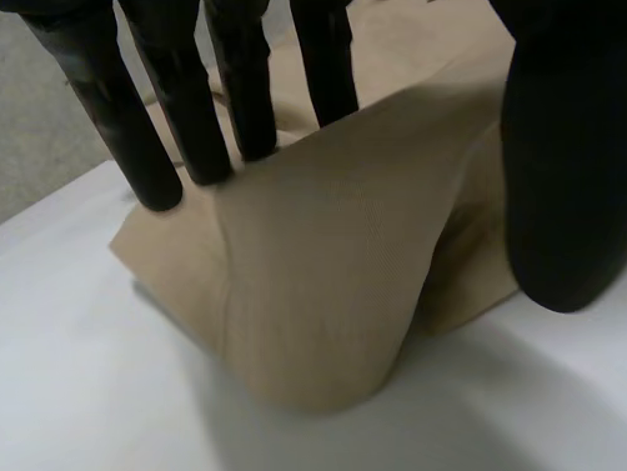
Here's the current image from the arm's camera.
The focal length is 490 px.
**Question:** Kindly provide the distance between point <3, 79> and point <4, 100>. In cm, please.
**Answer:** Roughly 2.4 centimeters.

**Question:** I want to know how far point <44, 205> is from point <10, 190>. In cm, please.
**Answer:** I'd say 7.2 centimeters.

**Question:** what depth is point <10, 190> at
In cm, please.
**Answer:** Roughly 62.1 centimeters.

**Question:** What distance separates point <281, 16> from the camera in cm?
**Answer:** I'd say 69.5 centimeters.

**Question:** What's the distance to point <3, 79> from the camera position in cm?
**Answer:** Somewhere near 58.8 centimeters.

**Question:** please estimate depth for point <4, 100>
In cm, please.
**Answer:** About 59.3 centimeters from the camera.

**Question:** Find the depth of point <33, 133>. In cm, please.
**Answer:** Estimated at 61.5 centimeters.

